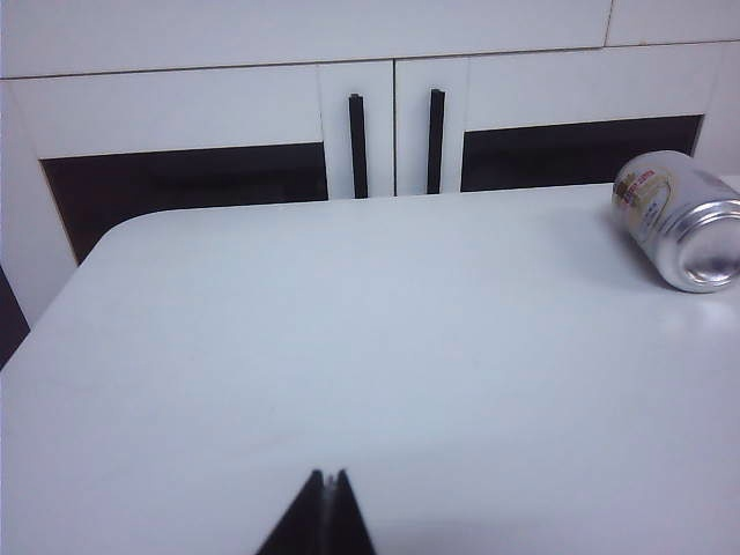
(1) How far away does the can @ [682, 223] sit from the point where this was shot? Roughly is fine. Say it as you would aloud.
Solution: thirty-two centimetres
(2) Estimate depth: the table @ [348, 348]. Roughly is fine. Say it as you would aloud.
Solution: thirty centimetres
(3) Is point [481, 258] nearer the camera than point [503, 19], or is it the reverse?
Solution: point [481, 258]
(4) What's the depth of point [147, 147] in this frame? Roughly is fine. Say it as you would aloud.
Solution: forty-nine centimetres
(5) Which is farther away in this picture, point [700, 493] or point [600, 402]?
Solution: point [600, 402]
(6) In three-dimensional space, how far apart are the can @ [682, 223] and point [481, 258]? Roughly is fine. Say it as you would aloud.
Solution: thirteen centimetres
